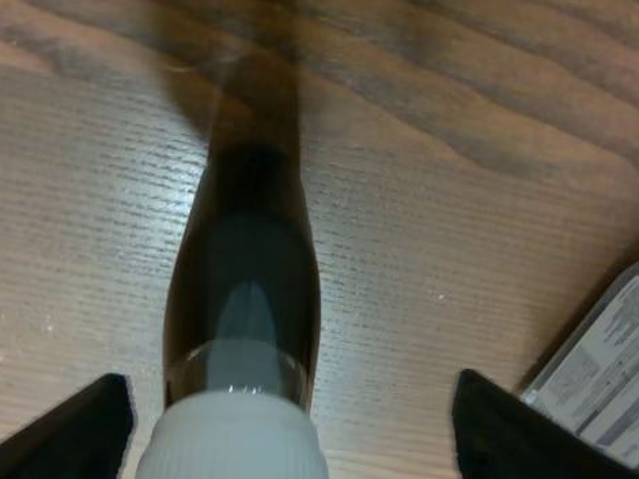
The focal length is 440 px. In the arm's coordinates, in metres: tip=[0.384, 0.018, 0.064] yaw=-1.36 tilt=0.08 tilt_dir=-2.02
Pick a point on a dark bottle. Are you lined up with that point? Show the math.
Dark bottle: at (242, 310)
Where the gripper would land: (266, 231)
Error right in the picture ≈ -0.007 m
Error up in the picture ≈ 0.026 m (as if seen from straight overhead; perspective puts the point's pixel below the landing spot)
Picture right, in the arm's axes = (cos(yaw), sin(yaw)) = (cos(-1.36), sin(-1.36)) = (0.209, -0.978)
Picture up, in the arm's axes = (-sin(yaw), cos(yaw)) = (0.978, 0.209)
Move = error right × picture right + error up × picture up = -0.007 × (0.209, -0.978) + 0.026 × (0.978, 0.209) = (0.024, 0.012) m
Goal = tip + move = (0.384, 0.018) + (0.024, 0.012) = (0.408, 0.030) m
Length of the move = √(0.024² + 0.012²) = 0.027 m
Lined up (within 0.02 m)? 0.027 ≥ 0.02, so no
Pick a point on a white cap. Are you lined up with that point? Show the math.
White cap: at (230, 436)
Where the gripper would land: (266, 231)
Error right in the picture ≈ -0.008 m
Error up in the picture ≈ 0.023 m (as if seen from straight overhead; perspective puts the point's pixel below the landing spot)
Picture right, in the arm's axes = (cos(yaw), sin(yaw)) = (cos(-1.36), sin(-1.36)) = (0.209, -0.978)
Picture up, in the arm's axes = (-sin(yaw), cos(yaw)) = (0.978, 0.209)
Move = error right × picture right + error up × picture up = -0.008 × (0.209, -0.978) + 0.023 × (0.978, 0.209) = (0.021, 0.013) m
Goal = tip + move = (0.384, 0.018) + (0.021, 0.013) = (0.405, 0.031) m
Length of the move = √(0.021² + 0.013²) = 0.025 m
Lined up (within 0.02 m)? 0.025 ≥ 0.02, so no
